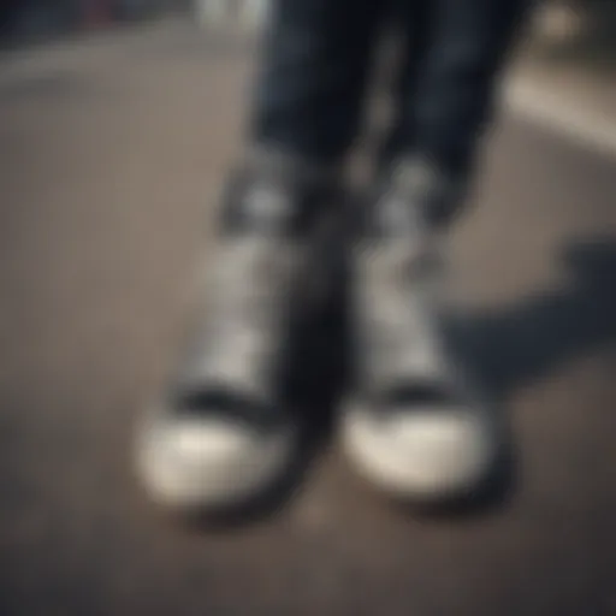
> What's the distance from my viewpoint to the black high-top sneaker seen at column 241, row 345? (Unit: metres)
approximately 0.958 m
